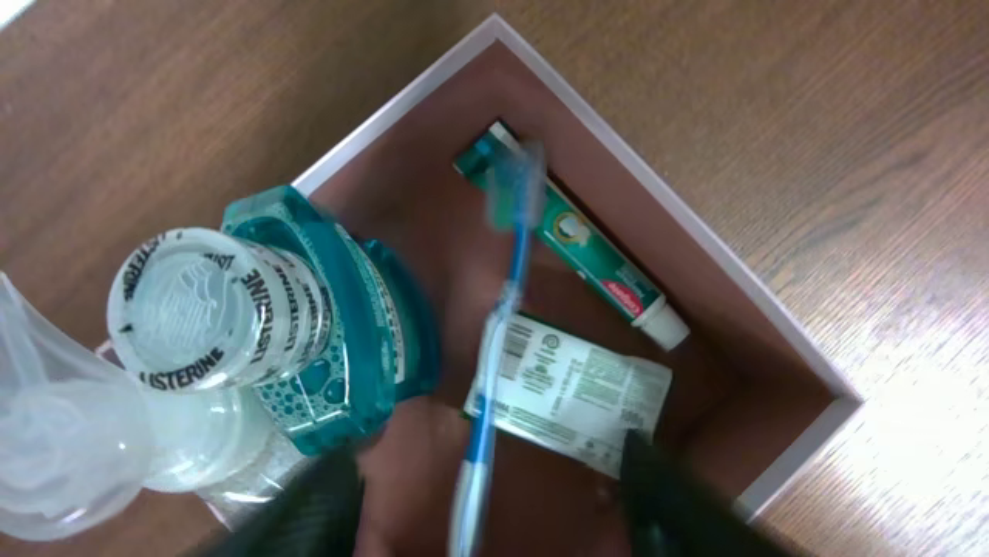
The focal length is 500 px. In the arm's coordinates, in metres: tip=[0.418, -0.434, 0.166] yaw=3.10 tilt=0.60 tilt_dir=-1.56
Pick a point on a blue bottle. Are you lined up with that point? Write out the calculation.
Blue bottle: pixel (376, 365)
Spot straight below the gripper: (503, 396)
Gap right in the image ≈ -0.036 m
Gap up in the image ≈ 0.016 m
Image right, in the arm's axes = (cos(yaw), sin(yaw)) = (cos(3.10), sin(3.10)) = (-0.999, 0.042)
Image up, in the arm's axes = (-sin(yaw), cos(yaw)) = (-0.042, -0.999)
Move = gap right × image right + gap up × image up = -0.036 × (-0.999, 0.042) + 0.016 × (-0.042, -0.999) = (0.035, -0.017) m
Target = tip + move = (0.418, -0.434) + (0.035, -0.017) = (0.453, -0.451) m
Length of the move = √(0.035² + (-0.017)²) = 0.039 m
Lined up (within 0.02 m)? 0.039 ≥ 0.02, so no
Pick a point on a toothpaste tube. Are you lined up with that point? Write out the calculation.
Toothpaste tube: pixel (567, 232)
Spot straight below the gripper: (503, 396)
Gap right in the image ≈ 0.031 m
Gap up in the image ≈ 0.079 m
Image right, in the arm's axes = (cos(yaw), sin(yaw)) = (cos(3.10), sin(3.10)) = (-0.999, 0.042)
Image up, in the arm's axes = (-sin(yaw), cos(yaw)) = (-0.042, -0.999)
Move = gap right × image right + gap up × image up = 0.031 × (-0.999, 0.042) + 0.079 × (-0.042, -0.999) = (-0.034, -0.078) m
Target = tip + move = (0.418, -0.434) + (-0.034, -0.078) = (0.384, -0.512) m
Length of the move = √((-0.034)² + (-0.078)²) = 0.085 m
Lined up (within 0.02 m)? 0.085 ≥ 0.02, so no
